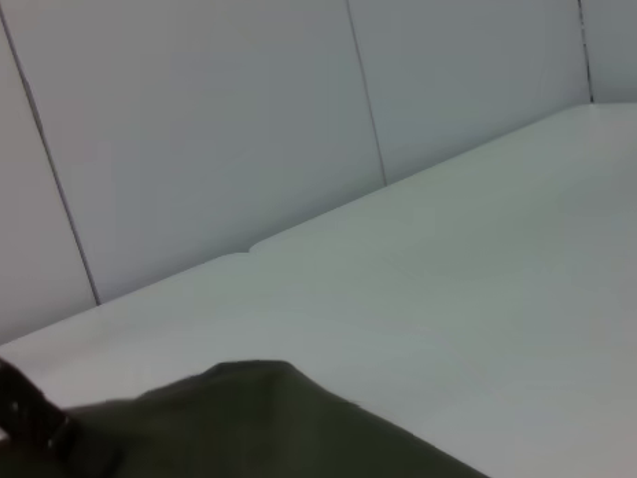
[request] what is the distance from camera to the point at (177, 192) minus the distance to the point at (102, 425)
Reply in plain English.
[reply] From the viewpoint, the point at (177, 192) is farther than the point at (102, 425) by approximately 332 millimetres.
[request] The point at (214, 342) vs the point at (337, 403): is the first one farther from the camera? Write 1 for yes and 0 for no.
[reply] 1
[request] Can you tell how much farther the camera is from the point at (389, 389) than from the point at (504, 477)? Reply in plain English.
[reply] The camera's distance to the point at (389, 389) is greater than its distance to the point at (504, 477) by 111 millimetres.
